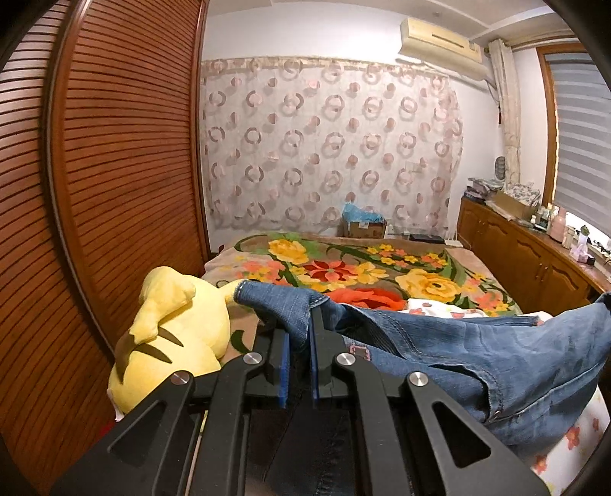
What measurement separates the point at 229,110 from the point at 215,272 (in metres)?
1.41

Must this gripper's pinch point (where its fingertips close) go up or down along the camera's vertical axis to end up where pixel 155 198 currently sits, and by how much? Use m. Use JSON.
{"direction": "up", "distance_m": 0.223}

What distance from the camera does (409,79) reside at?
1.36 metres

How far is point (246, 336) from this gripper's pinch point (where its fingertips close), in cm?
51.5

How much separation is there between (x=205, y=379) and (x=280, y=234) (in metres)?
1.22

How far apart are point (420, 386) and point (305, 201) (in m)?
1.87

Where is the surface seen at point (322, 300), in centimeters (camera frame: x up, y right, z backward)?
(-2.1, 1.1, -11.4)

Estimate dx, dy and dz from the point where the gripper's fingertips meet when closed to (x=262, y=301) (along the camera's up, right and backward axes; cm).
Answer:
(1.4, -1.7, 2.3)

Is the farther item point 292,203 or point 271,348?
point 292,203

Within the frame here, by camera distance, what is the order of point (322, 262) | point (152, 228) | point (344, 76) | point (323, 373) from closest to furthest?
1. point (323, 373)
2. point (152, 228)
3. point (322, 262)
4. point (344, 76)

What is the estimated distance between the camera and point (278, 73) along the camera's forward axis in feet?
4.64

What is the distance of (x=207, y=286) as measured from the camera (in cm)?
52.9

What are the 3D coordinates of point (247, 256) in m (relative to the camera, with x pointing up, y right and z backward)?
(0.000, -0.224, -1.003)

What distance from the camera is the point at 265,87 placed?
4.823ft

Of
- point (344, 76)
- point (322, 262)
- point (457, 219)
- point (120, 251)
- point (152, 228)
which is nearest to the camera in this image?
point (120, 251)

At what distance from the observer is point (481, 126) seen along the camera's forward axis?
4.719 ft

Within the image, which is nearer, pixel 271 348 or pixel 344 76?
pixel 271 348

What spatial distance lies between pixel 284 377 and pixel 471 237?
2.22 meters

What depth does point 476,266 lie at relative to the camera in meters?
1.05

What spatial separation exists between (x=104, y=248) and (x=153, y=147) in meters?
0.36

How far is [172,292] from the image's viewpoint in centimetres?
41.8

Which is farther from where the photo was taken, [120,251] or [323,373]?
[120,251]

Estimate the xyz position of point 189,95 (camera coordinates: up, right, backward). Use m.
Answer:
(0.659, -0.445, -0.718)

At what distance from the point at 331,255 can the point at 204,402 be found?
104.8cm

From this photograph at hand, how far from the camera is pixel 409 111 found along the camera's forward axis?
149.0 cm

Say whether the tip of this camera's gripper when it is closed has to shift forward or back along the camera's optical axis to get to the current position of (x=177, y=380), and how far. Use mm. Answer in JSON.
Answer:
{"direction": "back", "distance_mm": 69}

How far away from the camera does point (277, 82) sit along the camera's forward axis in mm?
1452
